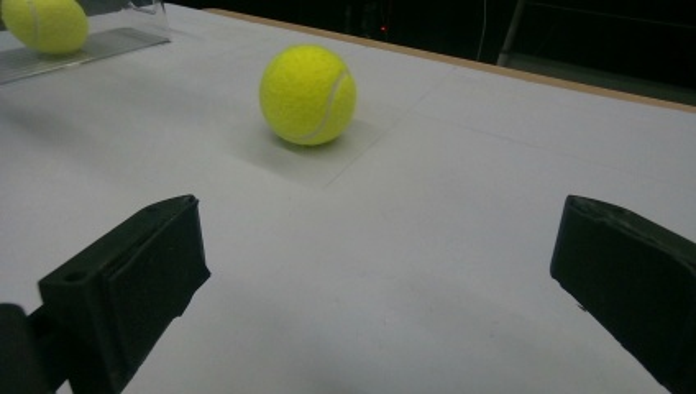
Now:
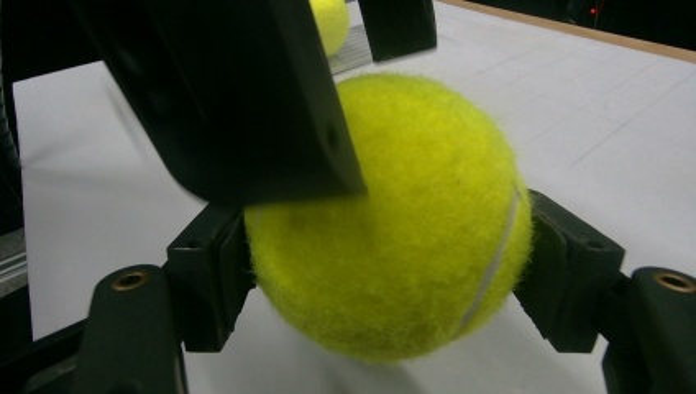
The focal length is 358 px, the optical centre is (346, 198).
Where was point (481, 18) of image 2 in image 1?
[232, 22]
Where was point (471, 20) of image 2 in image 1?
[223, 24]
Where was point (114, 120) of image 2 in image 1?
out of view
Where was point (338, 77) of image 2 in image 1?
[80, 67]
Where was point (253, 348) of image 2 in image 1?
out of view
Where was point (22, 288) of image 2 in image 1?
out of view
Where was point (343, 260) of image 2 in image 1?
out of view
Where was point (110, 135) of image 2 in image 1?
out of view
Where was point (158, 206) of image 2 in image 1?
out of view
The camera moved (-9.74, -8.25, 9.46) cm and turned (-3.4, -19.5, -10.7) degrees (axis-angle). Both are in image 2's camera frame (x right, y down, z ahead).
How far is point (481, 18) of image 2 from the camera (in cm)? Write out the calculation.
In image 1: (232, 22)
Lens distortion: small
Corrected for the turn = (232, 22) rotated by (3.4, 19.5, 10.7) degrees = (391, -6)
Shift in x = 391 - 481 = -90 px
Pixels from centre = 391 - 346 = 45 px
Depth = (focal length * move right - pixels from centre * move ahead) / shift = (358 * (-9.74) - 45 * 9.46) / (-90) = (-3486.92 - 425.7) / (-90) = -3912.62 / (-90) = 43.5 cm
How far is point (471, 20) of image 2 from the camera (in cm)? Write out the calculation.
In image 1: (223, 24)
Lens distortion: small
Corrected for the turn = (223, 24) rotated by (3.4, 19.5, 10.7) degrees = (382, -4)
Shift in x = 382 - 471 = -89 px
Pixels from centre = 382 - 346 = 36 px
Depth = (focal length * move right - pixels from centre * move ahead) / shift = (358 * (-9.74) - 36 * 9.46) / (-89) = (-3486.92 - 340.56) / (-89) = -3827.48 / (-89) = 43.0 cm
